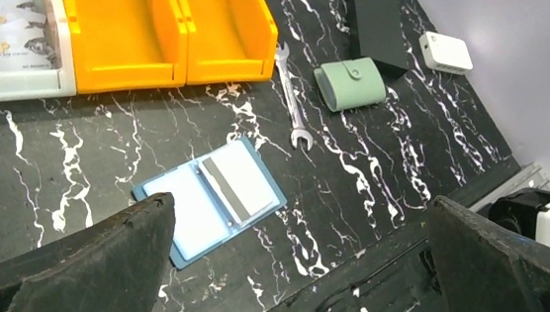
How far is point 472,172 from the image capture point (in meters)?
0.730

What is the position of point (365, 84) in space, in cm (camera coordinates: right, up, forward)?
(14.2, 11.1, 65.8)

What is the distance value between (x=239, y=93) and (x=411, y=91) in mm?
328

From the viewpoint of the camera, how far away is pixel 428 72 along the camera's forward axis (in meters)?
0.786

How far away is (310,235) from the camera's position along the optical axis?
553mm

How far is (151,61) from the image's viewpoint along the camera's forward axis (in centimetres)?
54.8

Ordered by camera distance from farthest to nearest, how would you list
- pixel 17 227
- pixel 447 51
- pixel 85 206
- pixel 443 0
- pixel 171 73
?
pixel 443 0 → pixel 447 51 → pixel 171 73 → pixel 85 206 → pixel 17 227

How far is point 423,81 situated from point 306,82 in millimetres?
258

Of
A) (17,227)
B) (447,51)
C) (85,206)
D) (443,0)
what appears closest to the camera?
(17,227)

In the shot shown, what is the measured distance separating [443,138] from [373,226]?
0.802 ft

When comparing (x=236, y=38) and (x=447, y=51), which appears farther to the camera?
(x=447, y=51)

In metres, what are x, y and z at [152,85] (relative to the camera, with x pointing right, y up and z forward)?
(-0.142, 0.083, 0.513)

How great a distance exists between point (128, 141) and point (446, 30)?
2.272 feet

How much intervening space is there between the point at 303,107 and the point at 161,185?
24.2cm

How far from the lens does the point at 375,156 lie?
25.60 inches

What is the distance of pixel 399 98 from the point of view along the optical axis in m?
0.724

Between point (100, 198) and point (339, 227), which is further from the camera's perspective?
point (339, 227)

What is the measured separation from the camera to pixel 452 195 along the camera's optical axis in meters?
0.688

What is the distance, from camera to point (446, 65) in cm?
79.0

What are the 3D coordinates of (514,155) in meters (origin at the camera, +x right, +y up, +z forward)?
(0.477, 0.002, 0.813)

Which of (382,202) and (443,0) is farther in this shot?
(443,0)

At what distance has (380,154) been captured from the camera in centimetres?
65.7

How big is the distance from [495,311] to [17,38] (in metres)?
0.544
